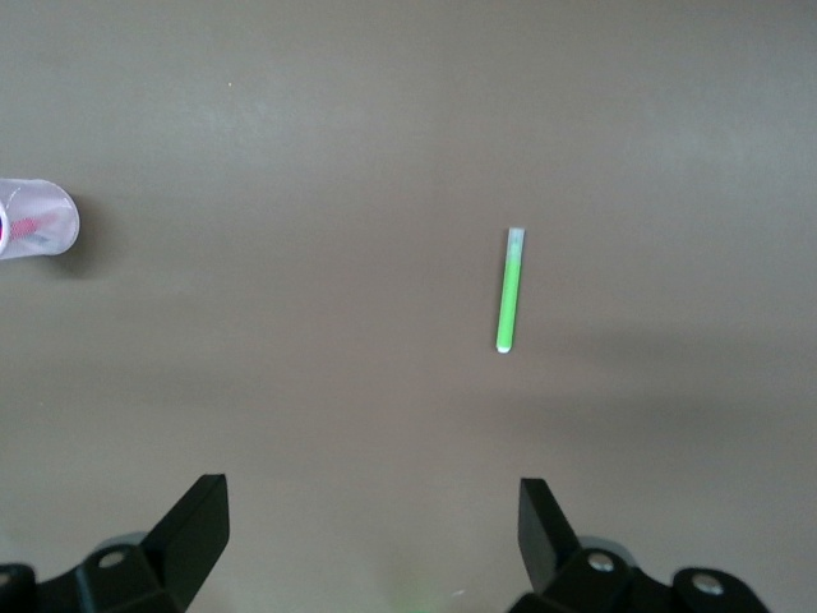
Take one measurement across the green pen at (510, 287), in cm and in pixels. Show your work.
Actual size ~ 13.6 cm
Edges: (503, 353), (517, 227)
Size in pixels = sqrt((517 - 503)**2 + (353 - 227)**2) = 127 px
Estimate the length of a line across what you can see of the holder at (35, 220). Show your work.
Actual size ~ 8.0 cm
Edges: (40, 180), (40, 254)
Size in pixels = 254 - 180 = 74 px
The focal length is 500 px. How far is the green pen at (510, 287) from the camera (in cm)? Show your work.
Distance = focal length * actual size / size in pixels = 500 * 13.6 / 127 = 53.5 cm
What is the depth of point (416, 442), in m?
0.57
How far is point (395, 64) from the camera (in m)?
0.49
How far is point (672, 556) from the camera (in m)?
0.58
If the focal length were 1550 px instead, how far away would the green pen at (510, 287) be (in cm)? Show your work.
Distance = focal length * actual size / size in pixels = 1550 * 13.6 / 127 = 166.0 cm
